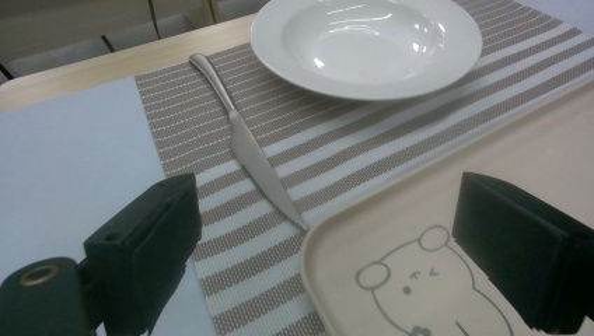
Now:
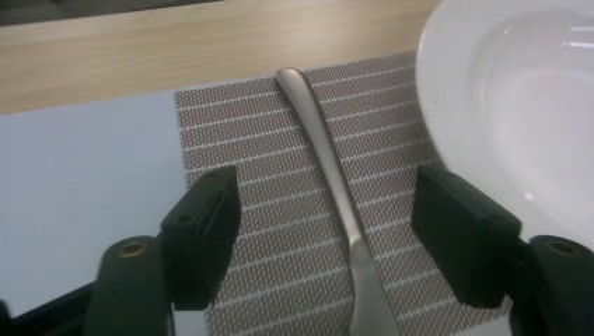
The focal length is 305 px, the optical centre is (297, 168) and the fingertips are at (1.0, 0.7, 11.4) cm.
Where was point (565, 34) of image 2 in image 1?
[329, 16]
